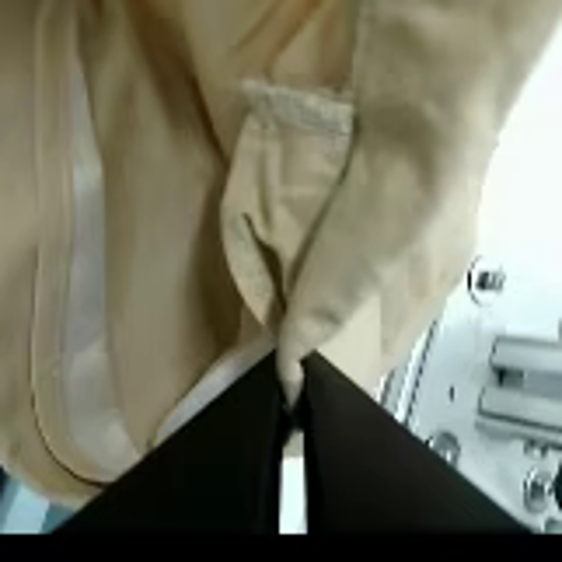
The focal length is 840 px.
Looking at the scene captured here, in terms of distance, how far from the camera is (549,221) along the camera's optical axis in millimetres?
363

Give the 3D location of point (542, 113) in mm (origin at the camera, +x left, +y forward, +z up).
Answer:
(-111, 356, 71)

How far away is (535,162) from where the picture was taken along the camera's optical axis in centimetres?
35.4

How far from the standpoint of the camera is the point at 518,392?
0.305 m

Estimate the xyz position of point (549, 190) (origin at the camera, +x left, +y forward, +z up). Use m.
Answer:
(-0.116, 0.362, 0.039)

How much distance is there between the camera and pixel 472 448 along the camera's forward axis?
324 millimetres

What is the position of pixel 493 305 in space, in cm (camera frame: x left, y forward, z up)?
(-8.5, 33.6, -1.0)

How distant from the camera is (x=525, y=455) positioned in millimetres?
335

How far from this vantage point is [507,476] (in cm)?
33.0

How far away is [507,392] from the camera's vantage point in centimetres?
31.0

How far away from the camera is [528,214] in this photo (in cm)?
35.3

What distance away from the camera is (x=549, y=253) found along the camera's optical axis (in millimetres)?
364
